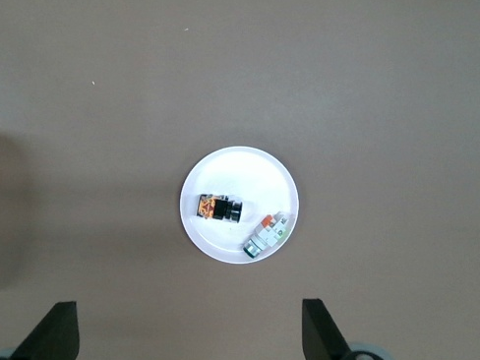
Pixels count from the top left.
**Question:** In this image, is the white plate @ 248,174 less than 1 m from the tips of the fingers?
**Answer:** yes

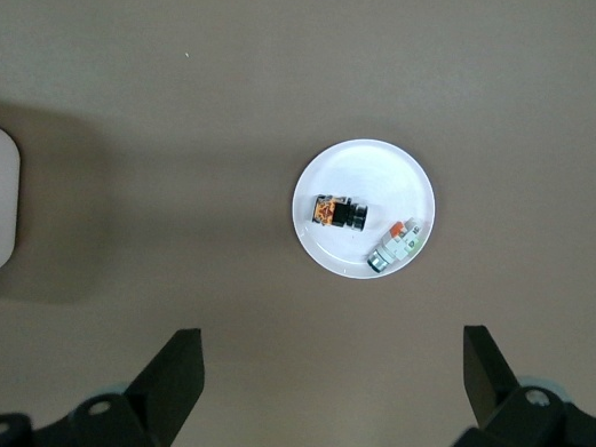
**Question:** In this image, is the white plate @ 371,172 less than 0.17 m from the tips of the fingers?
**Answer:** no

